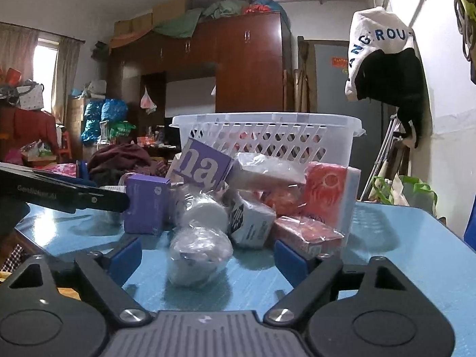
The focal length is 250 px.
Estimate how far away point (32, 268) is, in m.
0.070
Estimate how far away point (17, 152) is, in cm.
227.4
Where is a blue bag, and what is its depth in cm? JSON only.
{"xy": [114, 110], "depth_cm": 314.6}
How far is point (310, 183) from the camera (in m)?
0.221
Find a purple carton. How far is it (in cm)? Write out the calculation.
Pixel: (148, 192)
Endpoints: (144, 233), (148, 176)
Apparent size = sqrt((148 - 144)^2 + (233 - 176)^2) = 57 px
Actual size: about 5.4 cm
Distance from the camera = focal length * actual size / apparent size = 250 * 5.4 / 57 = 23.7 cm
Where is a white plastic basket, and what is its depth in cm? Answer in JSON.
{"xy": [301, 137], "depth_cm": 28.7}
